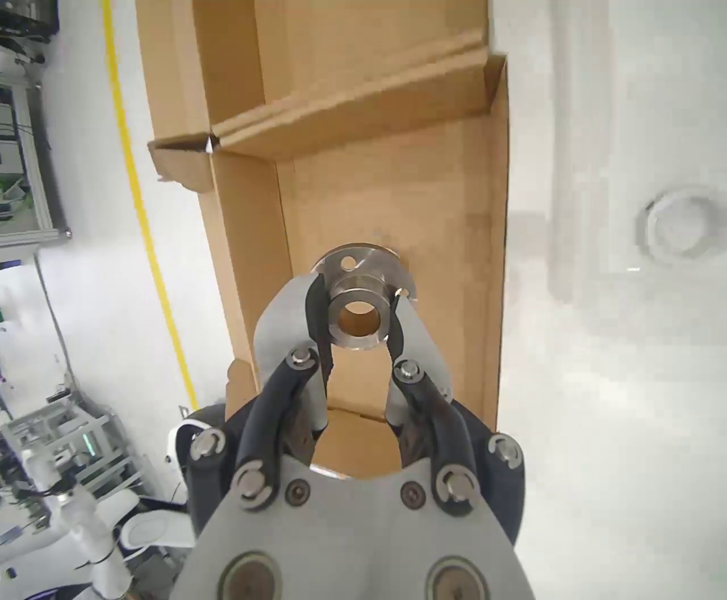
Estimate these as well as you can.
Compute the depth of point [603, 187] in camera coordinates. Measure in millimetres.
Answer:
Depth: 171 mm.
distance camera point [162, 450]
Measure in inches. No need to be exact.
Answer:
Close to 94 in.
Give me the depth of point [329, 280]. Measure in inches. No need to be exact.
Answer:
Looks like 5 in.
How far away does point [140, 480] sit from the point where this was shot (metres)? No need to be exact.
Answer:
About 2.89 m from the camera.
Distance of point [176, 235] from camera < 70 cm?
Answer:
no
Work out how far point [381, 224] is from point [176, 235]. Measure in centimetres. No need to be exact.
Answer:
It's about 161 cm.
